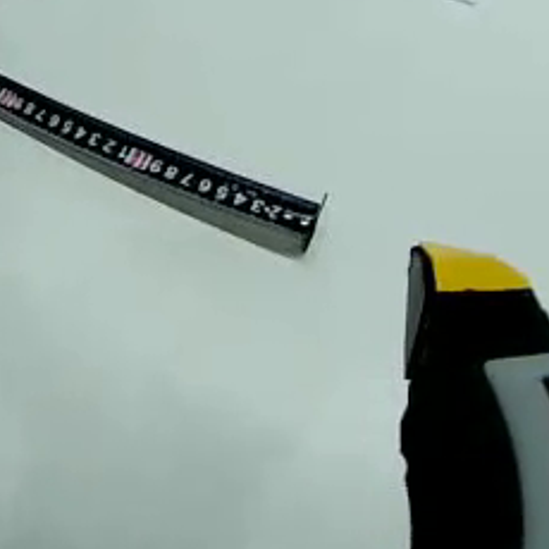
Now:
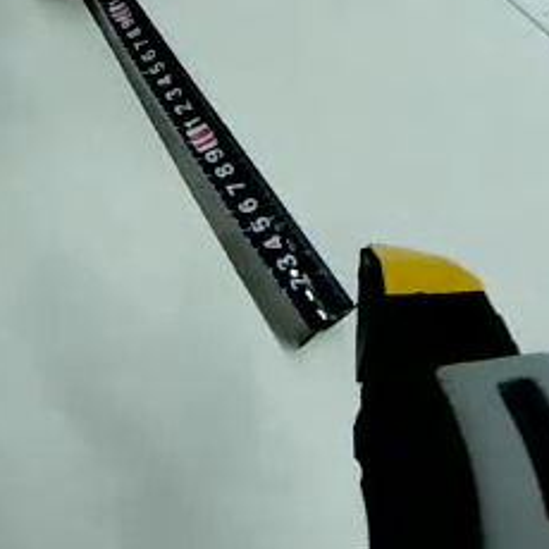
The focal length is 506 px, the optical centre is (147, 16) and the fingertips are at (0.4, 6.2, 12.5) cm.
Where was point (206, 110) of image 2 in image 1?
[128, 138]
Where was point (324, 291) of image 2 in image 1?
[296, 208]
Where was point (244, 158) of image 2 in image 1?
[180, 156]
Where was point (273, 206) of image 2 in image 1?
[222, 176]
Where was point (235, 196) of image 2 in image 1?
[191, 185]
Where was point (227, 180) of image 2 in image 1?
[178, 177]
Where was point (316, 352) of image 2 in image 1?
[315, 249]
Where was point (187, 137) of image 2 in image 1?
[127, 164]
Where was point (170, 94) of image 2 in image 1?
[92, 140]
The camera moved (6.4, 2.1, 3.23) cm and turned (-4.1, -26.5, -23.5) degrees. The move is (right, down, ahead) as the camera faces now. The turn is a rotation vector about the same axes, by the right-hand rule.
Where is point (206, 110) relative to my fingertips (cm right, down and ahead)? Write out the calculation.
Same point in image 1: (128, 138)
Lens distortion: small
With the camera's turn undone = (128, 138) rotated by (4.1, 26.5, 23.5) degrees = (322, 139)
Shift in x = 322 − 206 = 116 px
Pixels from centre = 322 − 147 = 175 px
Depth = (focal length × move right − pixels from centre × move ahead) ÷ shift = (506 × 6.4 − 175 × 3.23) ÷ 116 = (3238.4 − 565.25) ÷ 116 = 2673.15 ÷ 116 = 23.0 cm
Right of the camera ≈ 2.8 cm
Down from the camera ≈ 4.4 cm
Offset = (right, down, depth) − fingertips = (2.8, 4.4, 23.0) − (0.4, 6.2, 12.5) = (2.4, -1.8, 10.5) cm
Would closing now pinch that exact spot? no
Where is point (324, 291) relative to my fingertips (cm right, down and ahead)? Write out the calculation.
Same point in image 1: (296, 208)
Lens distortion: too large to triangulate
Depth ≈ 16.2 cm
Right of the camera ≈ 6.7 cm
Down from the camera ≈ 10.4 cm
Offset = (right, down, depth) − fingertips = (6.7, 10.4, 16.2) − (0.4, 6.2, 12.5) = (6.3, 4.2, 3.7) cm
Would closing now pinch that exact spot? no
